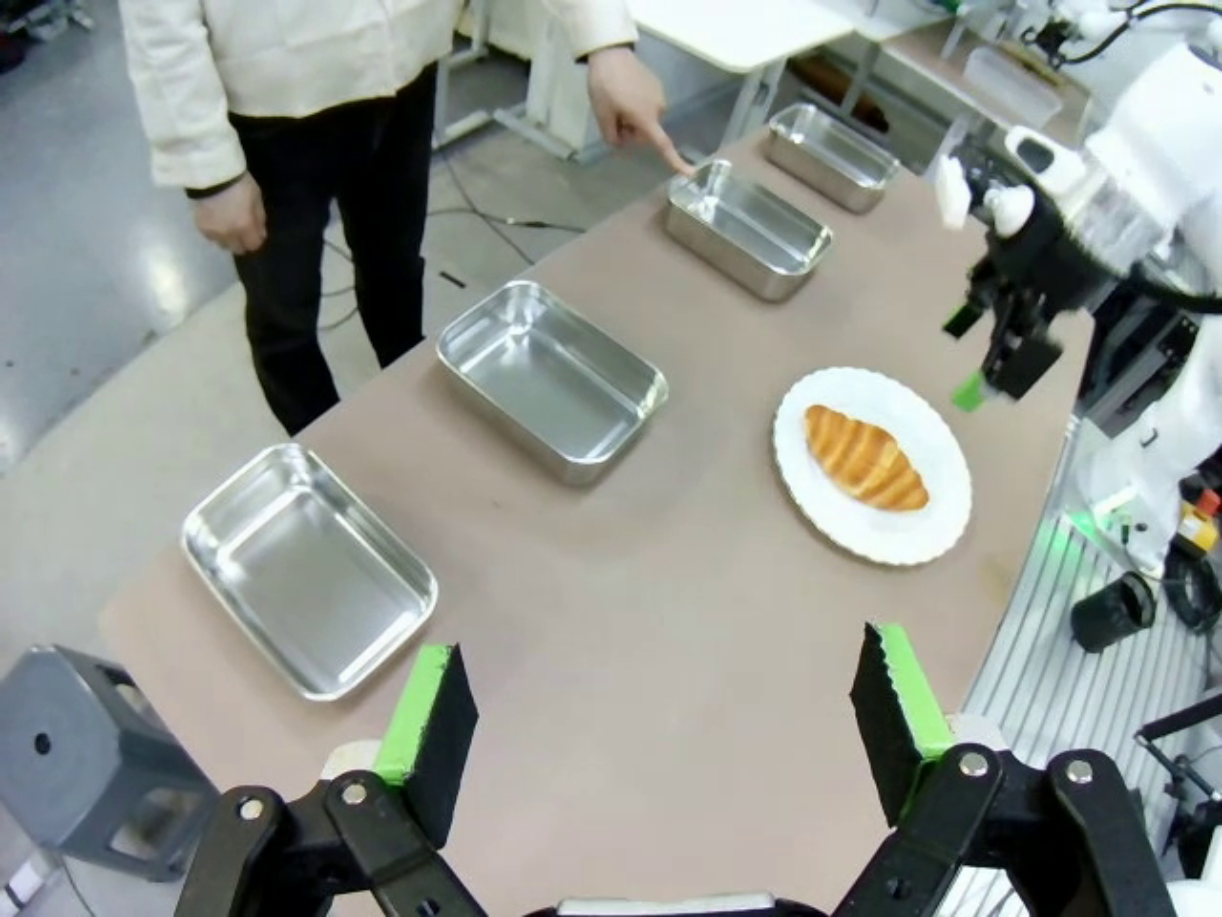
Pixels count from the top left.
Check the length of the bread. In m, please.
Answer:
0.143 metres
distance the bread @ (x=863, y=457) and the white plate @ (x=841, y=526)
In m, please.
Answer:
0.071 metres
